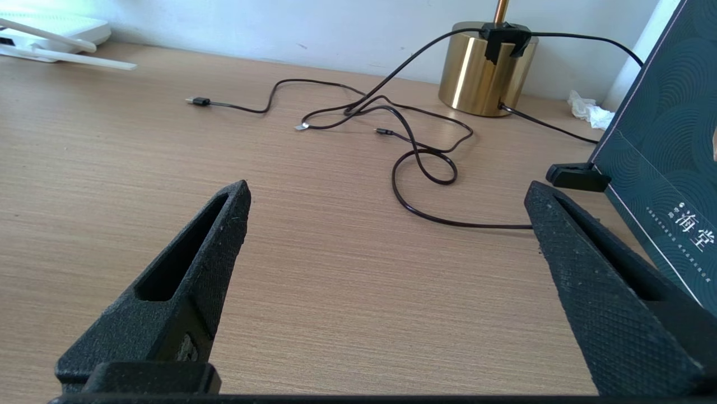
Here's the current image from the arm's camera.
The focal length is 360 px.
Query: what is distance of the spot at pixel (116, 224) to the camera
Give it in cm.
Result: roughly 29 cm
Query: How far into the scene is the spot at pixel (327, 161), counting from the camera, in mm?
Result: roughly 396 mm
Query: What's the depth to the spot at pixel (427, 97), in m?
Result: roughly 0.56 m
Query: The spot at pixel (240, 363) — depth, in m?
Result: roughly 0.22 m
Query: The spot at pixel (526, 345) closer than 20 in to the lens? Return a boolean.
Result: true
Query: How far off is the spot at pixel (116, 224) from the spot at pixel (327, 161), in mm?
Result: roughly 206 mm
